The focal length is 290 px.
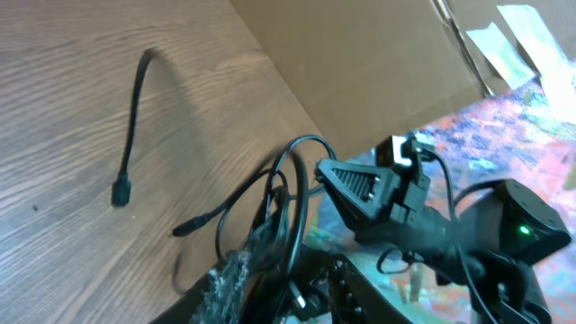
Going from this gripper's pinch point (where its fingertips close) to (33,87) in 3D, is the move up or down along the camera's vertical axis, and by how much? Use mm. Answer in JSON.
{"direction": "up", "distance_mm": 131}

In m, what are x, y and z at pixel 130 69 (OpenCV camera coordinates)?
(-0.271, -0.159, 0.499)

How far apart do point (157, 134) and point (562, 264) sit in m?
1.118

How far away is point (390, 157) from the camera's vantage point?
1.146 ft

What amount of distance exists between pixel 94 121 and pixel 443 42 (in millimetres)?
755

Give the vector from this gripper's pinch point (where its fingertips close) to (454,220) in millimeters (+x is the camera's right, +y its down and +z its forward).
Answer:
(179, 29, 217)

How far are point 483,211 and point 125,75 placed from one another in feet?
1.784

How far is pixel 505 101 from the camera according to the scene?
73.6 cm

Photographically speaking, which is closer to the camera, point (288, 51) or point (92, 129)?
point (92, 129)

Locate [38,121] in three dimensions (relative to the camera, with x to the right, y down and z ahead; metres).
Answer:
(-0.317, -0.053, 0.366)

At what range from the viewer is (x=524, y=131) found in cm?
75.8

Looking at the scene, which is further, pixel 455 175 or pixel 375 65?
pixel 455 175

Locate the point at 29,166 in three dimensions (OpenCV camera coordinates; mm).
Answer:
(-306, 5, 341)

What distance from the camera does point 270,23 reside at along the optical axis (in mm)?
829

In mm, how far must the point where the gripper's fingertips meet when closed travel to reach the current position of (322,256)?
365

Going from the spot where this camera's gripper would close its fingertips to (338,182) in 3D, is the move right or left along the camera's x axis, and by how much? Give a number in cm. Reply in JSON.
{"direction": "right", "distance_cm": 5.3}

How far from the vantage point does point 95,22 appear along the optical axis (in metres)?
0.482

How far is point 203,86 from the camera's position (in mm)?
619

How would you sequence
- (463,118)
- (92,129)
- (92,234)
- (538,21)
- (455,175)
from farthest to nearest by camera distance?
(455,175), (463,118), (538,21), (92,129), (92,234)

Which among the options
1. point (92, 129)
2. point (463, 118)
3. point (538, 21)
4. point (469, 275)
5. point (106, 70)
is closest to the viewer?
point (469, 275)

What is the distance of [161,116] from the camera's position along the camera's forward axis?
20.04 inches

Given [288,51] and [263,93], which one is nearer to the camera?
[263,93]

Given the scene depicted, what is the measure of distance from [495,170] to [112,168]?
945 mm

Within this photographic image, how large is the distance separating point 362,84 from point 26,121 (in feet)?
2.383

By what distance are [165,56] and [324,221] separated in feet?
2.712

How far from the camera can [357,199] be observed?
296 millimetres

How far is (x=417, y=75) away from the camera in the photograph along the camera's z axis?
2.507 ft
